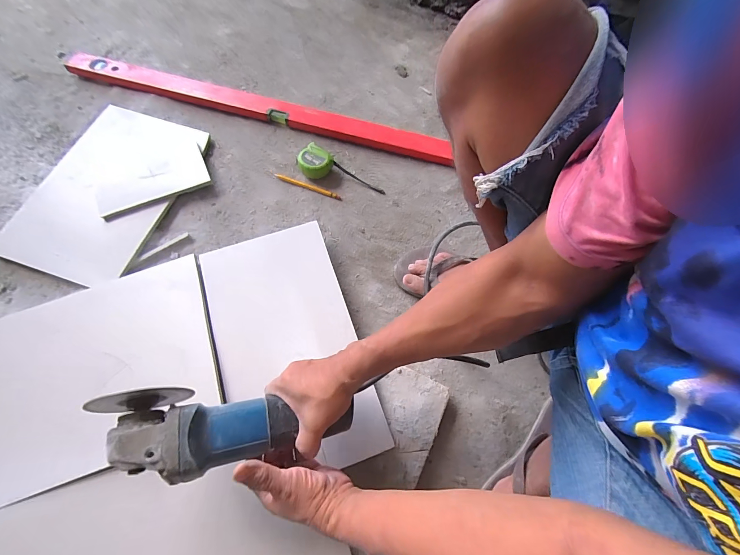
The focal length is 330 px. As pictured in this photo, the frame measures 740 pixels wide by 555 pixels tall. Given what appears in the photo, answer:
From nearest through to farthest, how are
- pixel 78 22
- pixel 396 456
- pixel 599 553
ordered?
pixel 599 553 < pixel 396 456 < pixel 78 22

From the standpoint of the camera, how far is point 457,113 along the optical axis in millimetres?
299

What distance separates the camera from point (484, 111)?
269 millimetres

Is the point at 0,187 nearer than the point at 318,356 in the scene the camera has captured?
No

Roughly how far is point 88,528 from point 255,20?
1043 millimetres

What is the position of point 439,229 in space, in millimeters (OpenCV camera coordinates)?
(138, -96, 647)

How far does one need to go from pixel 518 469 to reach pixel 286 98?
2.708 ft

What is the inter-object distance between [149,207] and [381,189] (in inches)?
17.26

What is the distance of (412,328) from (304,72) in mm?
696

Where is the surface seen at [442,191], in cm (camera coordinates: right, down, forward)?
(14.9, -17.8, 67.4)

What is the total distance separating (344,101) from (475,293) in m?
0.620

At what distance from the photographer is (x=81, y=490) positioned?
43.9 cm

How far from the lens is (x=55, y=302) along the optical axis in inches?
21.05

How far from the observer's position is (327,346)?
1.688ft

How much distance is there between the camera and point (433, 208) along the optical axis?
0.661m

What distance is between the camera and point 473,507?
26.5 centimetres

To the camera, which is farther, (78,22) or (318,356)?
(78,22)

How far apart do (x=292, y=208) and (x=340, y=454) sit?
441mm

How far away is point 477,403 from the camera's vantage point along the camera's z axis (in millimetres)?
536

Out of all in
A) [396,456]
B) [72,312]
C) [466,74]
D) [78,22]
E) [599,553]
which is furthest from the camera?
[78,22]

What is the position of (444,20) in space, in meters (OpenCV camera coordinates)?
(0.198, -0.681, 0.865)

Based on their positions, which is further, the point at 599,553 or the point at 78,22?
the point at 78,22

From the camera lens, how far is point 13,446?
44.6 centimetres
